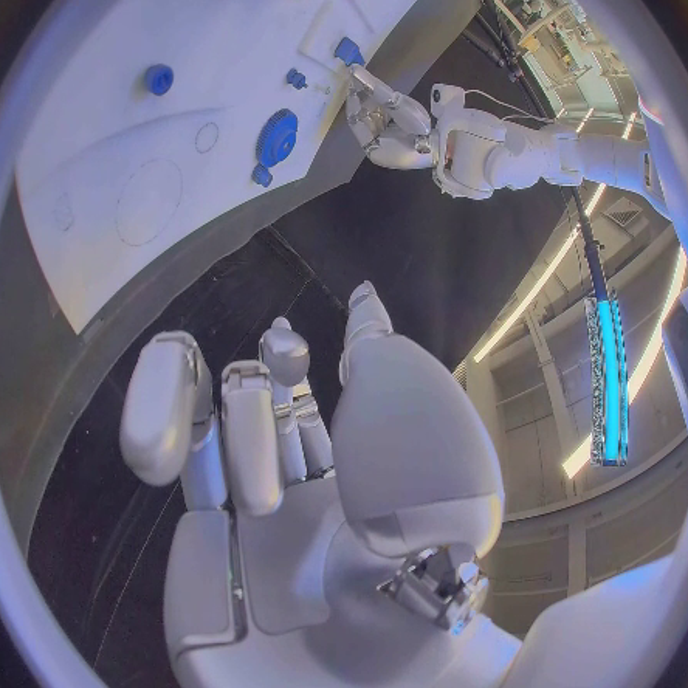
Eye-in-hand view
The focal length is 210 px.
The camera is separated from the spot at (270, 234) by 109.7 centimeters.
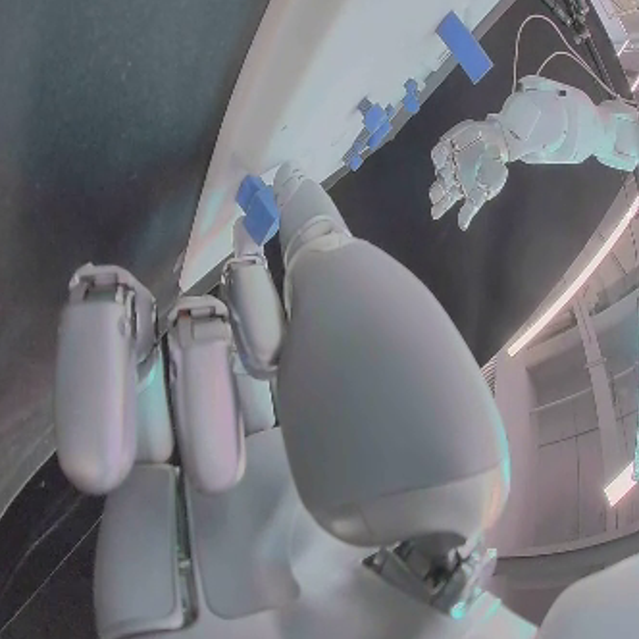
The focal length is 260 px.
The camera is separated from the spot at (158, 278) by 14.0 centimeters.
